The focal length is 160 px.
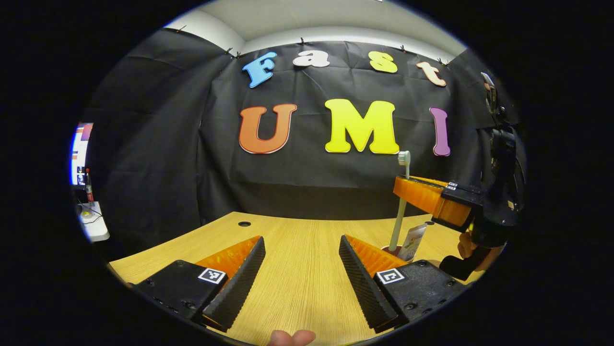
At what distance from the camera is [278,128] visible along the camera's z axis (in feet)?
2.363

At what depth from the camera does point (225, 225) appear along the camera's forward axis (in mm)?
553

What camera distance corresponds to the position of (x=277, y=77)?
72.8cm

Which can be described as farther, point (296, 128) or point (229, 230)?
point (296, 128)

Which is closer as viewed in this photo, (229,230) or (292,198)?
(229,230)

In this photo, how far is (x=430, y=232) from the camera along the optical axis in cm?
44.5

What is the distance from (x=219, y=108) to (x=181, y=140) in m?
0.300

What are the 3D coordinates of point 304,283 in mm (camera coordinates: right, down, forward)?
(-3, 268, 258)

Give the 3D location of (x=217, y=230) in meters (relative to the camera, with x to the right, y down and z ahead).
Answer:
(-0.344, 0.242, 0.489)

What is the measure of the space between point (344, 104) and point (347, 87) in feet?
0.440

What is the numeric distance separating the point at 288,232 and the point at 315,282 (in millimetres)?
301

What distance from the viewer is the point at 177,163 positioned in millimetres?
569

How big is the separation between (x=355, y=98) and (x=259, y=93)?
1.746 ft

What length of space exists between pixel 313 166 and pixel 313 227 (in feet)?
1.019

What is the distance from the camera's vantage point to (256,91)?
73.9 centimetres

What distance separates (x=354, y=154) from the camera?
2.228ft

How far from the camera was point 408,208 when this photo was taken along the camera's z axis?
674 millimetres

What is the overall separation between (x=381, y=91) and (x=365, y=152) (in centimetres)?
42.6

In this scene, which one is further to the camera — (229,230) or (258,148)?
(258,148)

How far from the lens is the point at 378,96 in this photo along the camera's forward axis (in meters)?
0.657

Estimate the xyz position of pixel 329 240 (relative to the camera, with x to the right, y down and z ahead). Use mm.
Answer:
(84, 259, 495)
